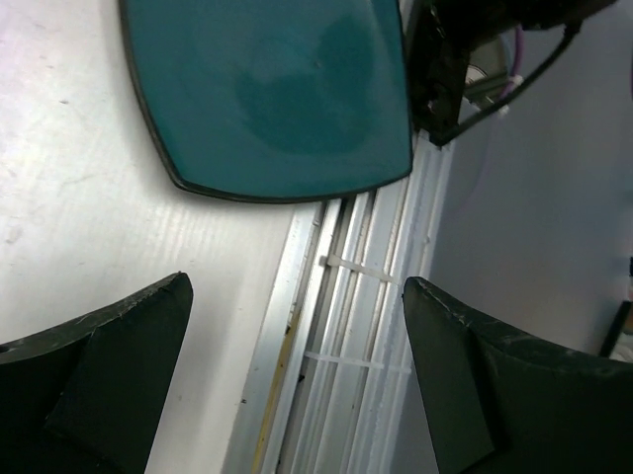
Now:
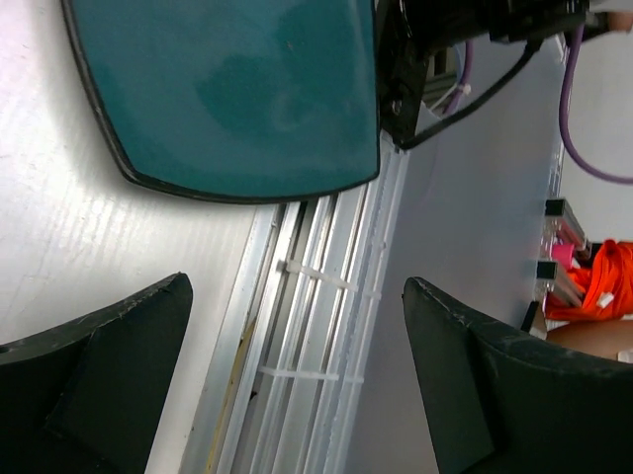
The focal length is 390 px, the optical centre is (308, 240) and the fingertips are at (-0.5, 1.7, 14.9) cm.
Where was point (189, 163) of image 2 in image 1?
[227, 171]
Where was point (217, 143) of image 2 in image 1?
[252, 152]
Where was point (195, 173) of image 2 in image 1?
[233, 179]
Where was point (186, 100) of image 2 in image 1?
[226, 119]
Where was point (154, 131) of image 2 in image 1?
[198, 147]
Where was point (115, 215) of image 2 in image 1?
[173, 217]
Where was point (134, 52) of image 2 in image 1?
[181, 86]
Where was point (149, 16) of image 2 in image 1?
[195, 56]
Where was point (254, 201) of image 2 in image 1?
[288, 201]
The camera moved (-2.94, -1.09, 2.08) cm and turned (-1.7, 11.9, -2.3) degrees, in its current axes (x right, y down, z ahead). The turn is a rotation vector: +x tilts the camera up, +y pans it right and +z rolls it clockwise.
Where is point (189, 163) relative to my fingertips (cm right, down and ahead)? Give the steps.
Match in image 1: (227, 171)
Lens distortion: small
Corrected for the turn = (227, 171) rotated by (1.7, -11.9, 2.3) degrees = (140, 149)
Shift in x = 140 - 189 = -49 px
Pixels from centre = 140 - 308 = -168 px
Depth = (focal length · move right - pixels from centre · move ahead) / shift = (390 · (-2.94) - (-168) · 2.08) / (-49) = (-1146.6 - (-349.44)) / (-49) = -797.16 / (-49) = 16.3 cm
Right of the camera = (x - centre x) · depth / focal length = (189 - 308) · 16.3 / 390 = -5.0 cm
Down from the camera = (y - centre y) · depth / focal length = (163 - 240) · 16.3 / 390 = -3.2 cm
Offset = (right, down, depth) - fingertips = (-5.0, -3.2, 16.3) - (-0.5, 1.7, 14.9) = (-4.5, -4.9, 1.4) cm
Between the fingers? no
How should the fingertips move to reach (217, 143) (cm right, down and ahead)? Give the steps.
Match in image 1: (252, 152)
Lens distortion: small
Corrected for the turn = (252, 152) rotated by (1.7, -11.9, 2.3) degrees = (169, 131)
Shift in x = 169 - 217 = -48 px
Pixels from centre = 169 - 308 = -139 px
Depth = (focal length · move right - pixels from centre · move ahead) / shift = (390 · (-2.94) - (-139) · 2.08) / (-48) = (-1146.6 - (-289.12)) / (-48) = -857.48 / (-48) = 17.9 cm
Right of the camera = (x - centre x) · depth / focal length = (217 - 308) · 17.9 / 390 = -4.2 cm
Down from the camera = (y - centre y) · depth / focal length = (143 - 240) · 17.9 / 390 = -4.5 cm
Offset = (right, down, depth) - fingertips = (-4.2, -4.5, 17.9) - (-0.5, 1.7, 14.9) = (-3.7, -6.2, 3.0) cm
Between the fingers? no
